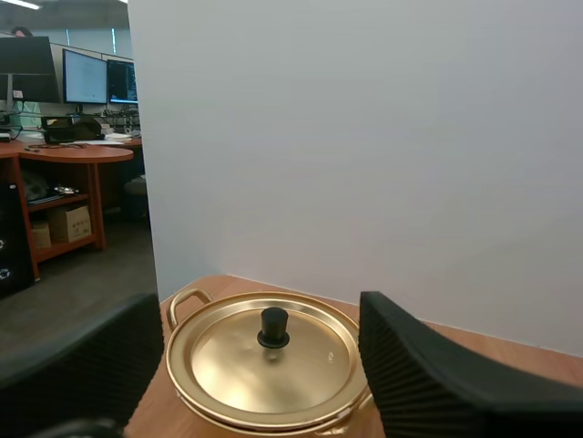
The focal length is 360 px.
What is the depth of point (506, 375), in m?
0.07
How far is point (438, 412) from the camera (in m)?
0.07
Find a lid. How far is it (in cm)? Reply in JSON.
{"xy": [270, 371], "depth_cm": 26.0}
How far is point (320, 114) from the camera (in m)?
0.46
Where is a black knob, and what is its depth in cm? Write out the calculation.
Pixel: (271, 337)
Endpoints: (273, 307), (273, 348)
Apparent span = 348 - 307 = 41 px
True span ≈ 3.2 cm
Depth = focal length · true span / apparent span = 360 · 3.2 / 41 = 28.1 cm
